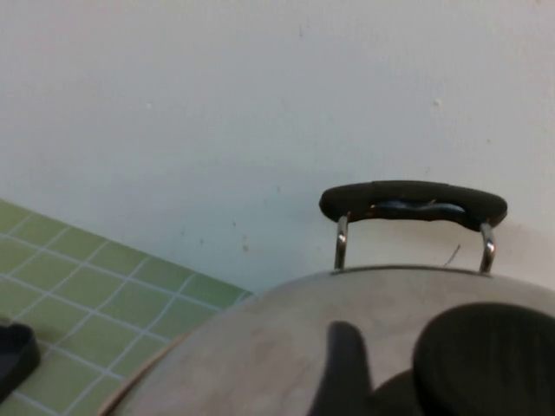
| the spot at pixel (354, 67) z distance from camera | 11.4 inches |
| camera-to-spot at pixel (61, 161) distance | 18.7 inches |
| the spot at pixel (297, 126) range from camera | 13.8 inches |
